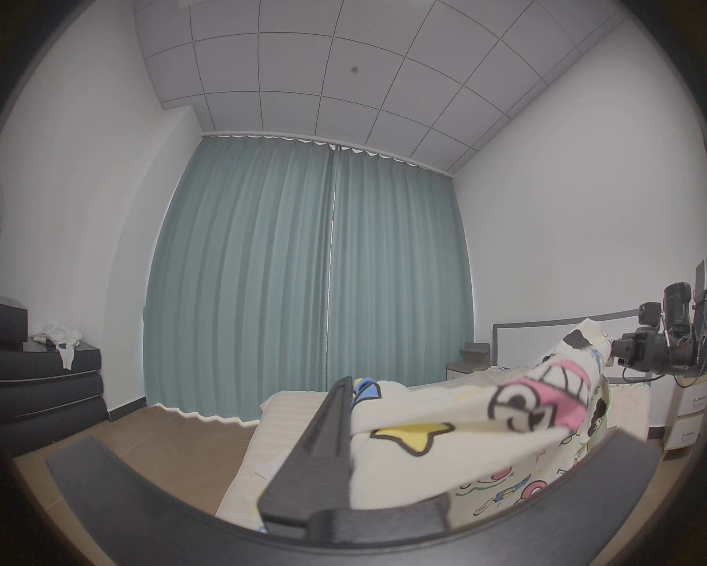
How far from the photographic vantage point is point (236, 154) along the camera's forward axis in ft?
5.366

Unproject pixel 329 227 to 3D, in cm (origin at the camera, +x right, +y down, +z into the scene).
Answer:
(-21.8, -52.1, 173.5)

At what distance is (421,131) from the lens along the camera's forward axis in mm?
1728

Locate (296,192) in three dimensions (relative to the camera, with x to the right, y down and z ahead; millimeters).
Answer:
(-552, -879, 1718)

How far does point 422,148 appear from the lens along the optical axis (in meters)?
1.971

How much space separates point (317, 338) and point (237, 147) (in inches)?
87.28

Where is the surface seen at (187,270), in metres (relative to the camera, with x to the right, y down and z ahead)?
(-1.437, -0.108, 1.334)

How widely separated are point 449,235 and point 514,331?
4.229 ft

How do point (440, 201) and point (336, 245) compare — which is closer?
point (336, 245)

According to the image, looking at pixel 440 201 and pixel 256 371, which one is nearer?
pixel 256 371

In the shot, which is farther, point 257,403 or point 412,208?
point 412,208

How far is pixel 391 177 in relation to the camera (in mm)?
2073

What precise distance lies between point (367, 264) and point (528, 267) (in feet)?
4.945

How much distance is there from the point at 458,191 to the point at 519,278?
149.3 centimetres

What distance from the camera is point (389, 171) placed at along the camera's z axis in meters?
2.089

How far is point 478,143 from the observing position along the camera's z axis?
5.676 feet

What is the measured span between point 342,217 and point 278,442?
1.746 m

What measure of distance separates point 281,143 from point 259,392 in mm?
2520

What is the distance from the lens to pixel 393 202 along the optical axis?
2000 mm

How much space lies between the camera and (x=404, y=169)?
2163mm

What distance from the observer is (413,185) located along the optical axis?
2.136m
